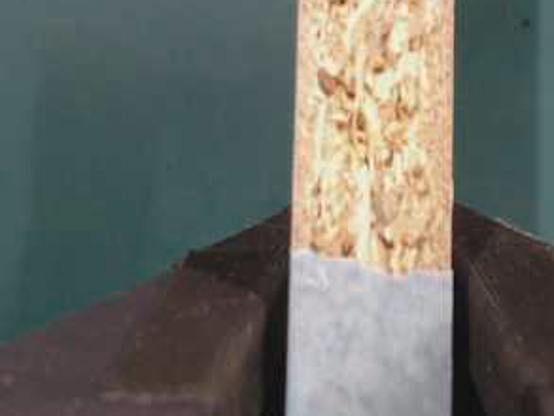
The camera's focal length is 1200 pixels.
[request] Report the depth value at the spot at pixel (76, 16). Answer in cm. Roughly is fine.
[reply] About 17 cm.
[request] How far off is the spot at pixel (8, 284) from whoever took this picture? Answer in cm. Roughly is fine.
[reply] About 17 cm.
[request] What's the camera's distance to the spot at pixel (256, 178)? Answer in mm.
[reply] About 170 mm.
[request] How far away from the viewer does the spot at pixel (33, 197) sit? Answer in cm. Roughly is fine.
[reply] About 17 cm.
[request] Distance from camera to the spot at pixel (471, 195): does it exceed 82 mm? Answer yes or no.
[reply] Yes.
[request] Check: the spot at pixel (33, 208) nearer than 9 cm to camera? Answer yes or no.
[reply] No.
